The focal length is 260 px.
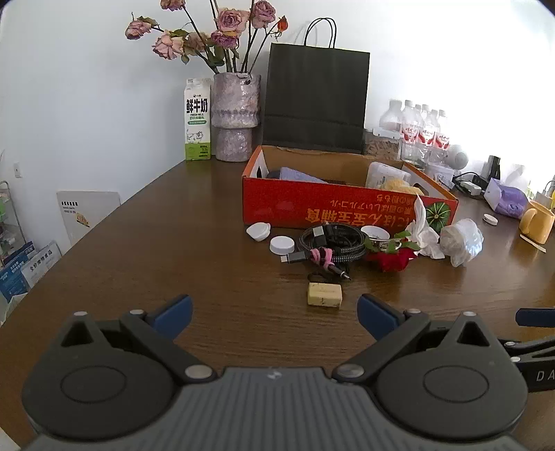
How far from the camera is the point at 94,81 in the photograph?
2.147ft

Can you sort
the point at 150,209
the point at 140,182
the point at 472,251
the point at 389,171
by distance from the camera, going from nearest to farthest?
the point at 472,251, the point at 150,209, the point at 389,171, the point at 140,182

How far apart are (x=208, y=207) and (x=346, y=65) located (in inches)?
18.89

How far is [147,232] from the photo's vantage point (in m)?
0.337

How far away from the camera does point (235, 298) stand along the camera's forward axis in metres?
0.241

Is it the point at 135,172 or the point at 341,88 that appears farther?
the point at 135,172

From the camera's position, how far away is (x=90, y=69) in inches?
24.82

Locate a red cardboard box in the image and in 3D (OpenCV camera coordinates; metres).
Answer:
(347, 208), at (0.098, -0.032, 0.340)

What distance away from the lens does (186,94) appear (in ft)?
1.957

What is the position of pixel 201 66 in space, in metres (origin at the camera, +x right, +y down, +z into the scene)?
(-0.221, -0.501, 0.642)

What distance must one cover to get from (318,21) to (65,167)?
1113mm

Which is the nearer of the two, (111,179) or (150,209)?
(150,209)

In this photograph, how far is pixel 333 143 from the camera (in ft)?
2.043

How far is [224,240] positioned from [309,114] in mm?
434

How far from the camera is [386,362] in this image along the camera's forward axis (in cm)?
6.2

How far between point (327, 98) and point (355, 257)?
18.48 inches

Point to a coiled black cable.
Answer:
(330,243)

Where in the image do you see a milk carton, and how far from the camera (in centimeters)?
(198,120), 63.5 centimeters

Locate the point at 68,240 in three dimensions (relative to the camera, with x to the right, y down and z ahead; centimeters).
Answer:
(-107.1, 4.4, 102.6)

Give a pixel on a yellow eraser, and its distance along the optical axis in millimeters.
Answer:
(324,295), 233 millimeters

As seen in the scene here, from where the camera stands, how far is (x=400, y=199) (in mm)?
327

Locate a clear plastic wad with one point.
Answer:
[461, 239]

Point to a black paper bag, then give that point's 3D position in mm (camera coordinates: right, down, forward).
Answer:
[316,101], at (102, -326, 581)
